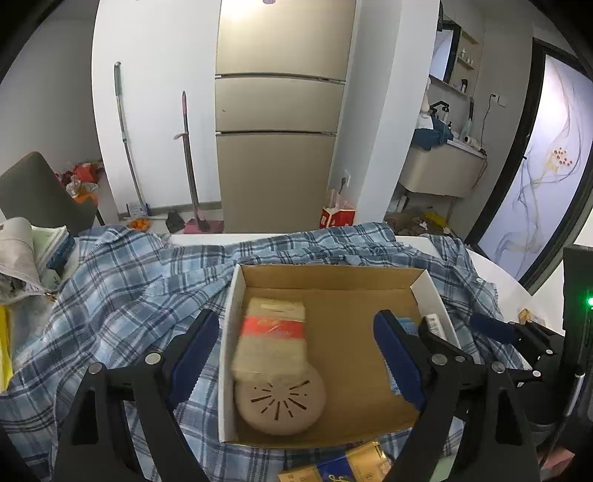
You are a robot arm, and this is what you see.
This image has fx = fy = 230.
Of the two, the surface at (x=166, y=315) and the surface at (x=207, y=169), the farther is the surface at (x=207, y=169).
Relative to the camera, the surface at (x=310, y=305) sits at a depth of 10.3 inches.
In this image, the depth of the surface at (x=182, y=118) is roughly 43.0 inches.
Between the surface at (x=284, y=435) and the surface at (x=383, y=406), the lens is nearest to the surface at (x=284, y=435).
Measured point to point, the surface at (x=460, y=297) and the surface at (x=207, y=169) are 60.3 inches apart.
